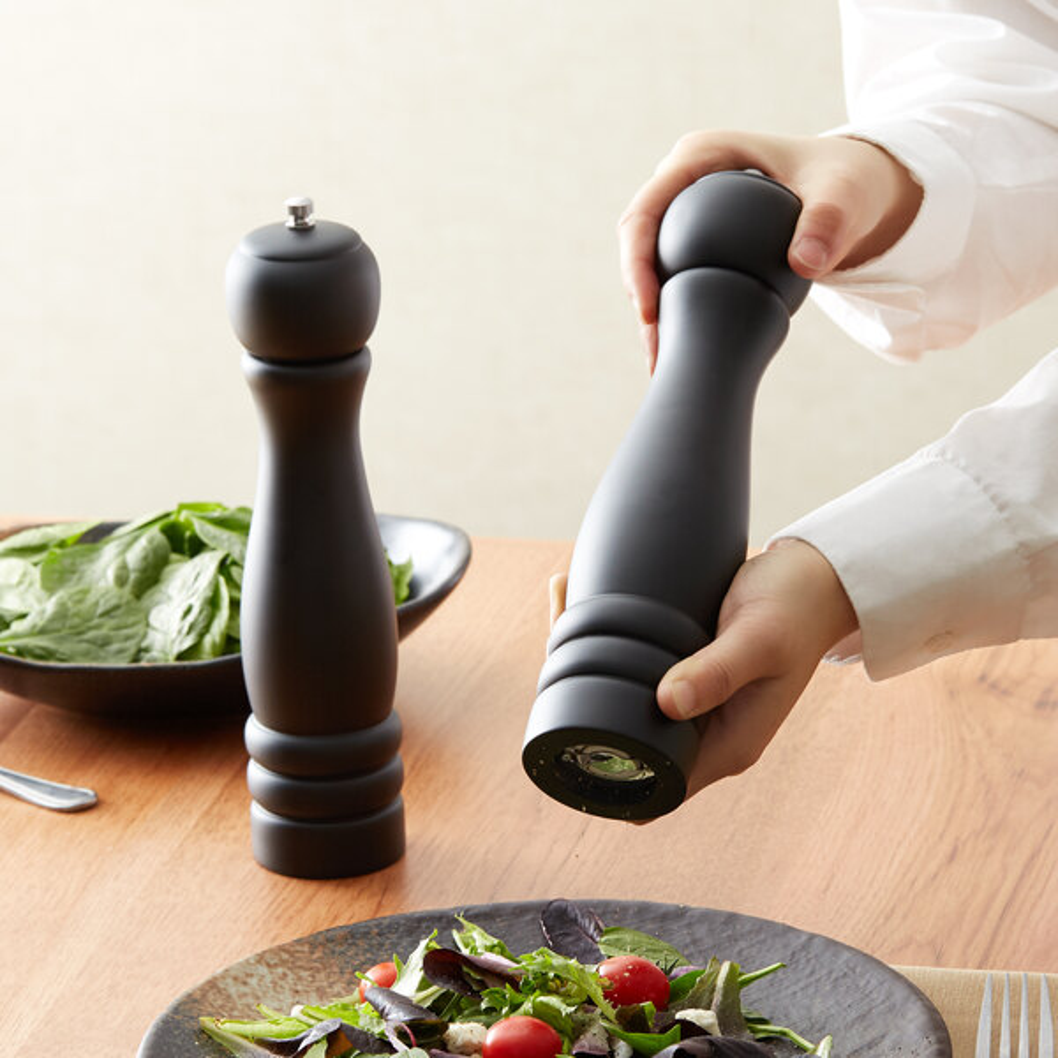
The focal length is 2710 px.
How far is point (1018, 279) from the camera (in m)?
1.239
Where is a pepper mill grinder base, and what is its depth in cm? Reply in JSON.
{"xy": [607, 748], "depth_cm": 85.3}
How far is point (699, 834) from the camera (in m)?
1.168
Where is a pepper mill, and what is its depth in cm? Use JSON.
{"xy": [316, 559], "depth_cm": 111.4}
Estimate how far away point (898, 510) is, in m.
1.044
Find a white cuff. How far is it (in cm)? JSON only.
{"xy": [921, 563], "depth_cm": 103.9}
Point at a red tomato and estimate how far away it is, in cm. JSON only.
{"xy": [521, 1039], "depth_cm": 92.8}
